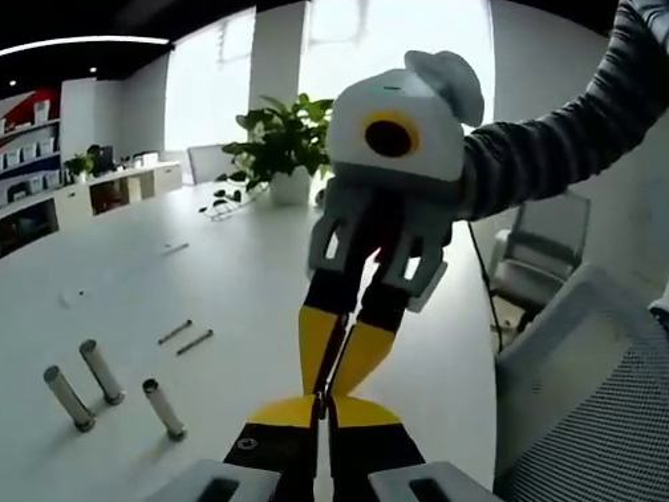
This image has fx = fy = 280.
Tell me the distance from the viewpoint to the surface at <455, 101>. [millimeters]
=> About 124 millimeters.
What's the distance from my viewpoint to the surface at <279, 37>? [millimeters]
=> About 2327 millimeters.
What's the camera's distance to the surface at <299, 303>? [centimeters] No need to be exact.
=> About 37 centimeters.
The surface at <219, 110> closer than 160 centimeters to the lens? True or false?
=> False.
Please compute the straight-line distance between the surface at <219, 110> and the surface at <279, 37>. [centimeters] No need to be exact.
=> About 126 centimeters.
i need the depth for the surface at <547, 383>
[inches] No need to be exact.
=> About 8 inches.
